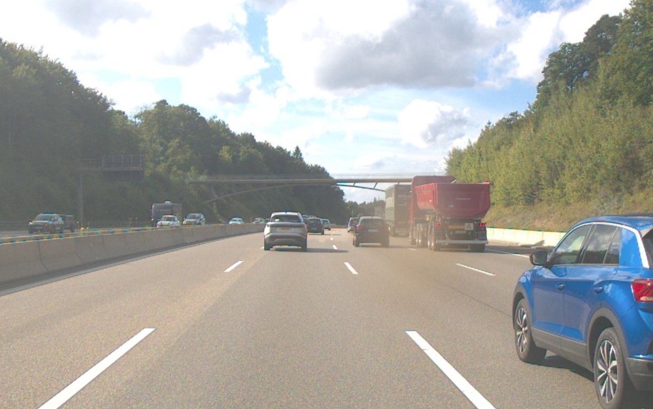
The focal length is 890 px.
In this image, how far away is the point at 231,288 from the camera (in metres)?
18.6

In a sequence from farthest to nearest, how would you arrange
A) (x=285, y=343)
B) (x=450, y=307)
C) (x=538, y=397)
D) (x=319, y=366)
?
1. (x=450, y=307)
2. (x=285, y=343)
3. (x=319, y=366)
4. (x=538, y=397)

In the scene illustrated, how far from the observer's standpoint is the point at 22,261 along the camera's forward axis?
20363 mm

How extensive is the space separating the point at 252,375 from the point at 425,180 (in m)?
40.8

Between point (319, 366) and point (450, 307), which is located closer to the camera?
point (319, 366)

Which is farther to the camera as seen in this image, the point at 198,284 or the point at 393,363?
the point at 198,284

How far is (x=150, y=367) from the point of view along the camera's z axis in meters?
8.95

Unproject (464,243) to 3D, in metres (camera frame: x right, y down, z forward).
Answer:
(6.84, 1.86, 44.28)

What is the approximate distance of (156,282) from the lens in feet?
65.6

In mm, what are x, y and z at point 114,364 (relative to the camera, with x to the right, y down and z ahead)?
(-2176, 1558, 9060)

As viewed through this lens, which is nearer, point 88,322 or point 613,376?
point 613,376

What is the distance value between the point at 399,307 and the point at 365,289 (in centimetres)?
351

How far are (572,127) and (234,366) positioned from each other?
63698 mm

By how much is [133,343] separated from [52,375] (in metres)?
2.10

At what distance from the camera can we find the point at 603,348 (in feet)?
23.8

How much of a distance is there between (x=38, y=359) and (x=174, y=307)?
517 cm

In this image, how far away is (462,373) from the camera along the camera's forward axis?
876 cm

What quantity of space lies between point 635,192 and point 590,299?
155ft

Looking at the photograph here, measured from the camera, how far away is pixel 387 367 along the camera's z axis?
29.9 ft

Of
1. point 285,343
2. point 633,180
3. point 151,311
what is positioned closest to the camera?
point 285,343

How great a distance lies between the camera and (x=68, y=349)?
998 centimetres

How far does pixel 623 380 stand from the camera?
698 cm

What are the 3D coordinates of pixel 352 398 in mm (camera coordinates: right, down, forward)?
(217, 1569, 7515)
